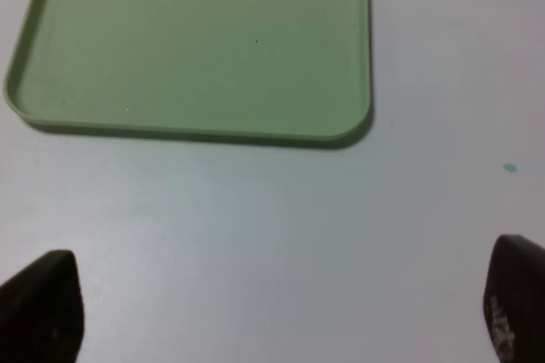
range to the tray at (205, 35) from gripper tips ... 31.7 centimetres
